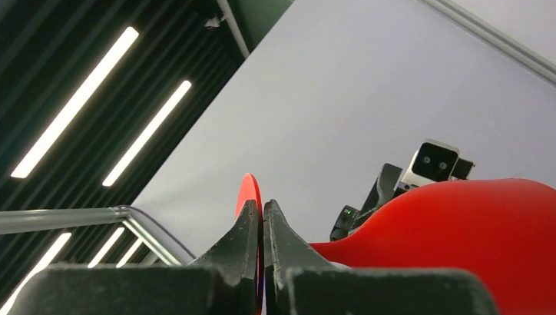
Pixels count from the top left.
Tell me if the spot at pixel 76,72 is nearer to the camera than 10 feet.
yes
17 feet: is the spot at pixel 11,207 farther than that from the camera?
no
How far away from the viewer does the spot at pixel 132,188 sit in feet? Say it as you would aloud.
eleven feet
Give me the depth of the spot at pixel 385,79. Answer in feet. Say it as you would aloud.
three feet
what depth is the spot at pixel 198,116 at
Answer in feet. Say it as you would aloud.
eleven feet
